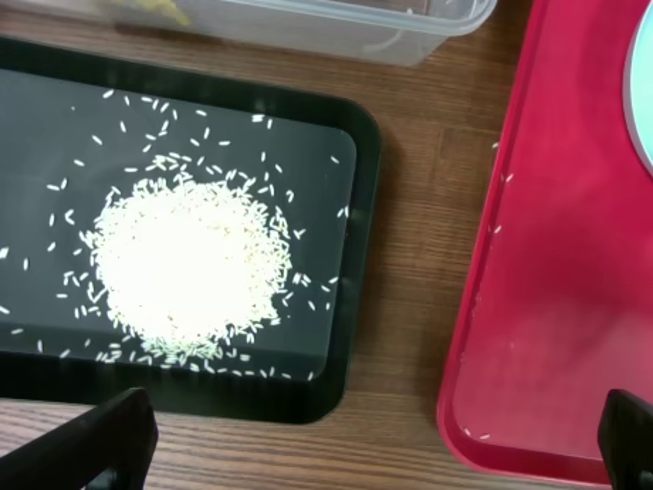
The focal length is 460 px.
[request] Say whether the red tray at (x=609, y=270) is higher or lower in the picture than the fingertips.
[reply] higher
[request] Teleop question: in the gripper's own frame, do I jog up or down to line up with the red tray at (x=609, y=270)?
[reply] down
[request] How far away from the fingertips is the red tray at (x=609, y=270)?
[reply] 0.282 metres
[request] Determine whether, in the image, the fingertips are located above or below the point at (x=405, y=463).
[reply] above
